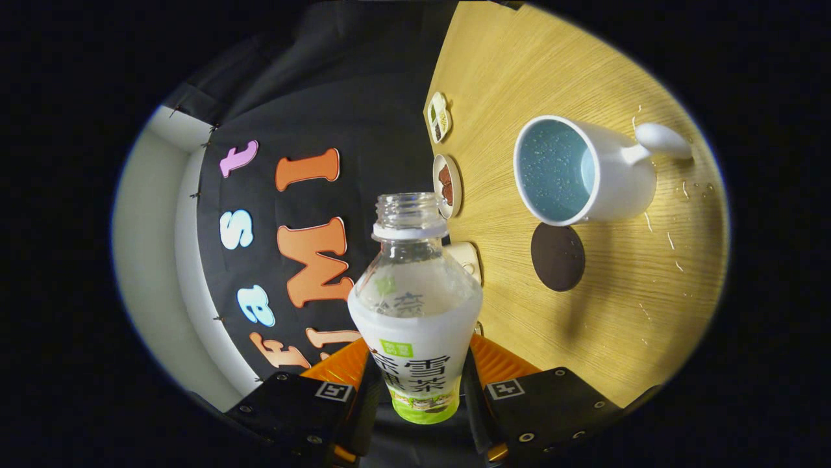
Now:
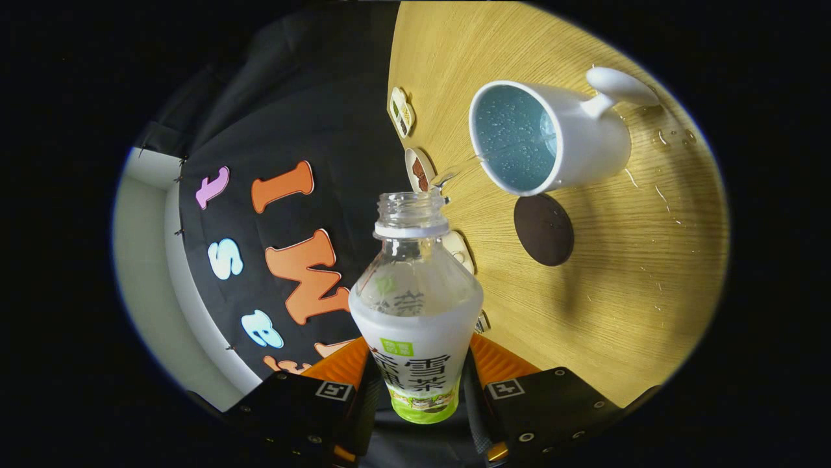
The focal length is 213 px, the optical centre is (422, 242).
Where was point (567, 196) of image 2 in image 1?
[586, 229]
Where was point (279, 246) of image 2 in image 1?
[293, 226]
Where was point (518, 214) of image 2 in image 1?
[536, 239]
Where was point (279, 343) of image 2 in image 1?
[270, 322]
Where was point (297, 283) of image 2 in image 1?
[303, 266]
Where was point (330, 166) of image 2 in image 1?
[358, 158]
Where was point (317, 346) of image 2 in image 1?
[308, 331]
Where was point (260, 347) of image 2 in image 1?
[250, 322]
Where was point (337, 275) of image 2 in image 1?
[345, 265]
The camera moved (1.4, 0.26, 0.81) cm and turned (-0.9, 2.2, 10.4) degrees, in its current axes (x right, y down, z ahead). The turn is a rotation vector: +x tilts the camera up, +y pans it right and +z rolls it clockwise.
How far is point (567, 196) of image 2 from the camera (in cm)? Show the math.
Same point in image 1: (586, 229)
Lens distortion: too large to triangulate
Estimated depth ≈ 16.9 cm
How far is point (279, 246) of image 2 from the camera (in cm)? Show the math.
Same point in image 1: (293, 226)
Lens distortion: too large to triangulate
Estimated depth ≈ 65.8 cm
